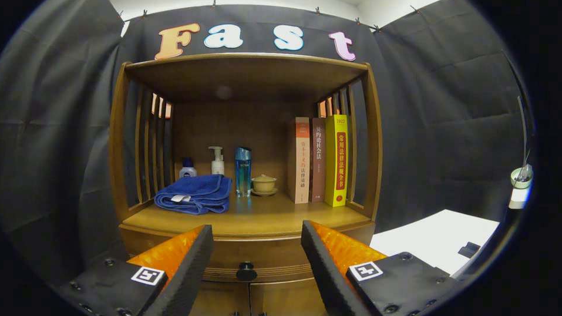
The folded blue towel located at (195, 194) is at a depth of forty-three centimetres.
The small lidded cup located at (263, 184) has a depth from the camera of sixty centimetres.
The depth of point (194, 234) is twelve centimetres.
